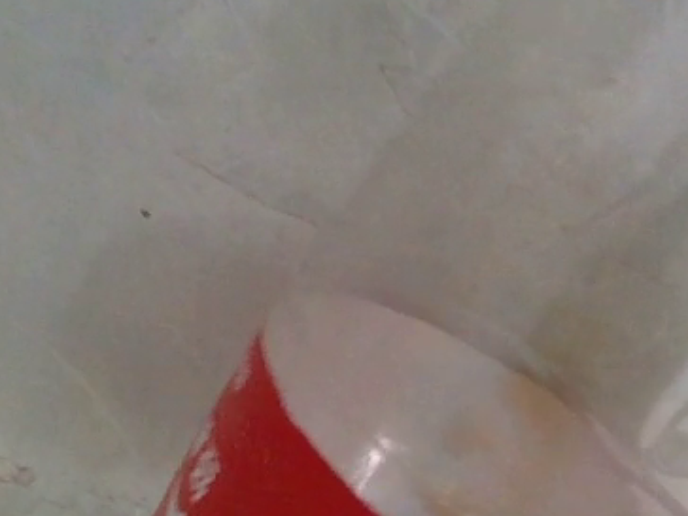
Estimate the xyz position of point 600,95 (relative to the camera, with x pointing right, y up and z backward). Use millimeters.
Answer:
(34, 21, -97)

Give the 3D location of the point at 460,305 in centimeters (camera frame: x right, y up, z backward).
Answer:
(1.7, -0.7, -10.4)

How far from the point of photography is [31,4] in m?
0.098

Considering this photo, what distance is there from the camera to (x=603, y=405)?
106 mm

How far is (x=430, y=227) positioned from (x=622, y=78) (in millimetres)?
32

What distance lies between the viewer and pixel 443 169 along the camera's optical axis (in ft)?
0.329

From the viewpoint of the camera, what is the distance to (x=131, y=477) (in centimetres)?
11.3

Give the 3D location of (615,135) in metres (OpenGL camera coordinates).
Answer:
(0.036, 0.016, -0.098)

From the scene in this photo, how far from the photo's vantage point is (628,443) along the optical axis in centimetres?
10.6

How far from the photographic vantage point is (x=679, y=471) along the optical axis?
0.107 metres

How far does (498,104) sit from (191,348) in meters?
0.054

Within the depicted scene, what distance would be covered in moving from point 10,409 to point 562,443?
8.0 cm

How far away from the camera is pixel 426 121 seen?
9.9 cm

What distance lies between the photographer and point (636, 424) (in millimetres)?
106

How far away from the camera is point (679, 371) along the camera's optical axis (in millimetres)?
105

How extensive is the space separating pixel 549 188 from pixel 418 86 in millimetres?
22
